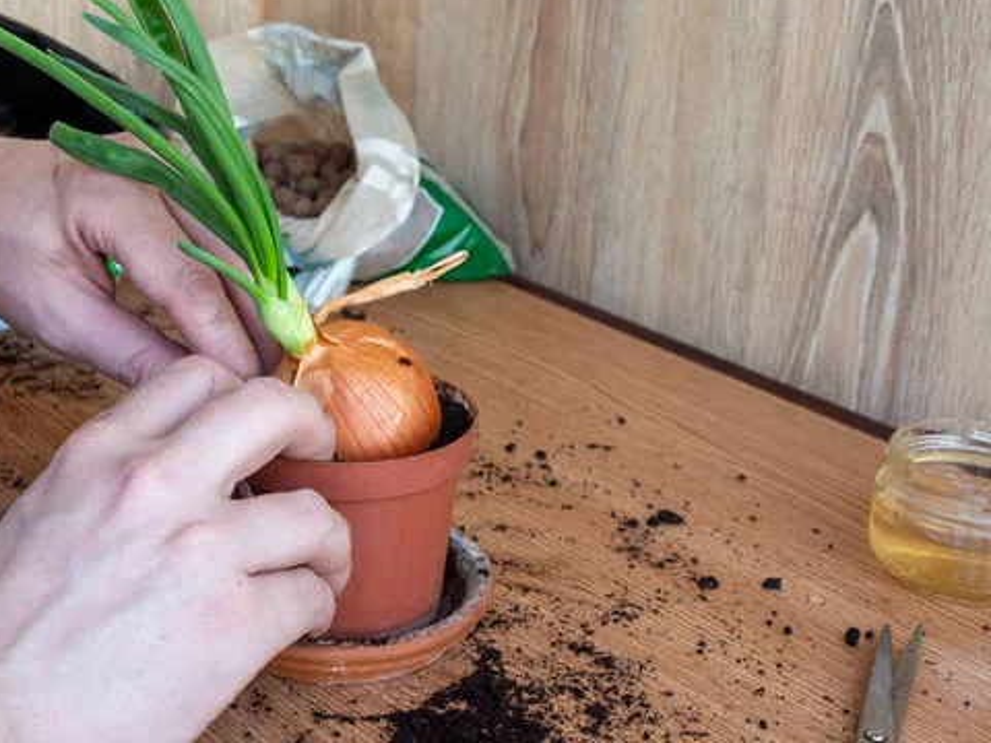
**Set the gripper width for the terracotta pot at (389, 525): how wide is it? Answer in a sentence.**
The breadth of the terracotta pot at (389, 525) is about 11.5 cm.

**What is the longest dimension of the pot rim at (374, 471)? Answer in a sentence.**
The estimated length of the pot rim at (374, 471) is 9.5 cm.

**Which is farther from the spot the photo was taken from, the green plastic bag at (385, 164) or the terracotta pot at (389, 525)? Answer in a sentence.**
Of the green plastic bag at (385, 164) and the terracotta pot at (389, 525), the more distant from the viewpoint is the green plastic bag.

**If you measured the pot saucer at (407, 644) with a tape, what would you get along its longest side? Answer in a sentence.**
A ruler laid along the pot saucer at (407, 644) would read about 10.3 cm.

